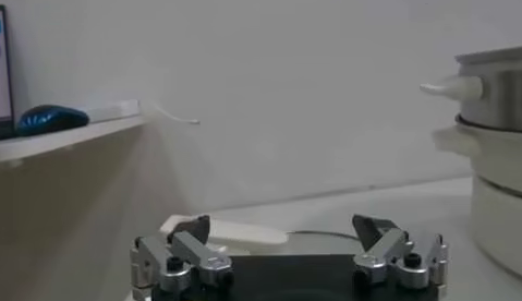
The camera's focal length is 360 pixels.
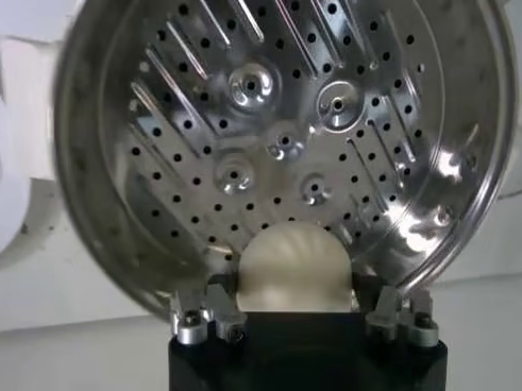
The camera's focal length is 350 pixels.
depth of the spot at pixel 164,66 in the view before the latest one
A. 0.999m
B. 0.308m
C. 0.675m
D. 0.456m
C

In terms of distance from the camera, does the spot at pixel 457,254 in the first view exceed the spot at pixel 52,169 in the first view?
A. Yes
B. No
B

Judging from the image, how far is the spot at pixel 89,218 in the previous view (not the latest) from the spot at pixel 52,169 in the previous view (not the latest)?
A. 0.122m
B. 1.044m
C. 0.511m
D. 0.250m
A

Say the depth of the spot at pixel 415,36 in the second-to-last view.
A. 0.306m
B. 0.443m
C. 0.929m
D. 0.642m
D

